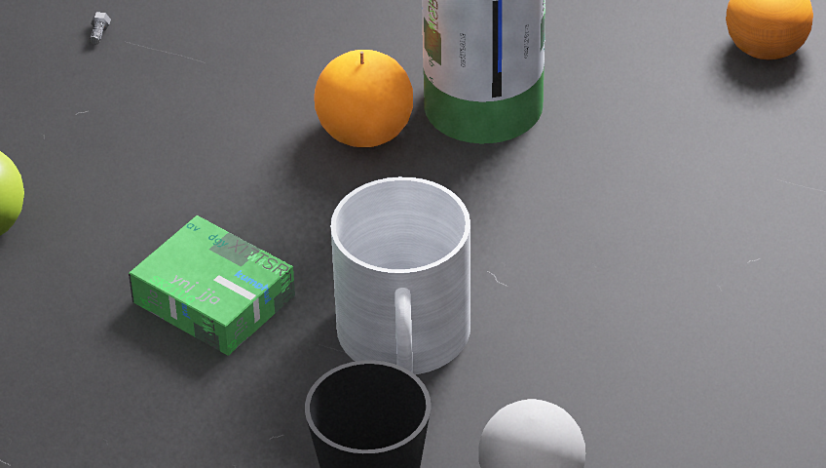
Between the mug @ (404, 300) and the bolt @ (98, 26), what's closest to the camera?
The mug.
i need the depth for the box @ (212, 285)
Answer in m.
1.69 meters.
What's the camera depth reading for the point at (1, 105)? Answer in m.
1.87 meters.
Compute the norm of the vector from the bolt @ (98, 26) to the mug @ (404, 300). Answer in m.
0.45 meters.
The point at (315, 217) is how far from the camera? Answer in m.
1.77 meters.
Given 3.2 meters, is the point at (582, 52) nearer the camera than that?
Yep.
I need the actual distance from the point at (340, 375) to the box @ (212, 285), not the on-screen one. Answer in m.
0.17 meters.
